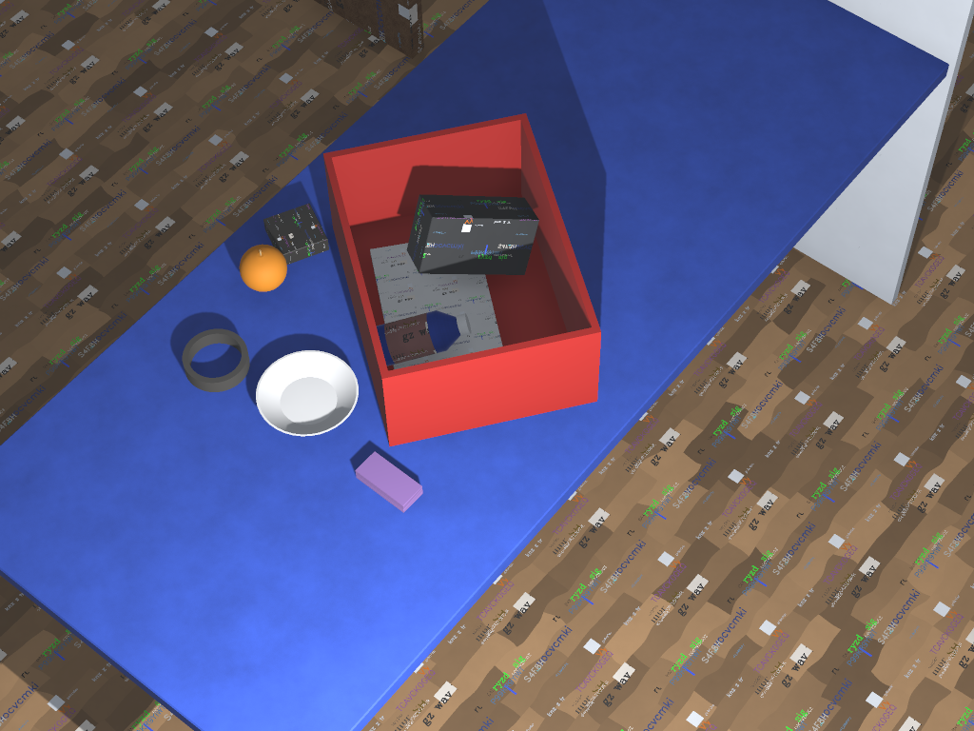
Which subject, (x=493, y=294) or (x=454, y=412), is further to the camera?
(x=493, y=294)

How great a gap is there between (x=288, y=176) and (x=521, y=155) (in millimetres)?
1041

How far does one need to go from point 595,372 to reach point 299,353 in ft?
1.400

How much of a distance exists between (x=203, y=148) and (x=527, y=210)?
4.065ft

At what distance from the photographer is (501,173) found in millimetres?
2884

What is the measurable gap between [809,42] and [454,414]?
3.033ft

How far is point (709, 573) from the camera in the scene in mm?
3290

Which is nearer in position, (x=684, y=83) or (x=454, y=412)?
(x=454, y=412)

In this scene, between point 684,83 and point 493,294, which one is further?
point 684,83

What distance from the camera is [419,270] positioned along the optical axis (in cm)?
275.8

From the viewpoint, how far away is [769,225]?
2.895 m

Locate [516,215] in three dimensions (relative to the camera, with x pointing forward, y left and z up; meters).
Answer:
(2.768, -0.042, 0.215)

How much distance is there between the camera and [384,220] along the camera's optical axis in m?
2.907

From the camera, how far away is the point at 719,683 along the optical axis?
10.420ft

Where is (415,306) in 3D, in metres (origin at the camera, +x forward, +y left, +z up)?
(2.801, 0.104, 0.086)

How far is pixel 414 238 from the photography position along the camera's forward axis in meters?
2.777

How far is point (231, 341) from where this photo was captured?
2.776 metres

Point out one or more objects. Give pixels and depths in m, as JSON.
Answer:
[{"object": "plate", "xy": [307, 393], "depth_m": 2.734}]
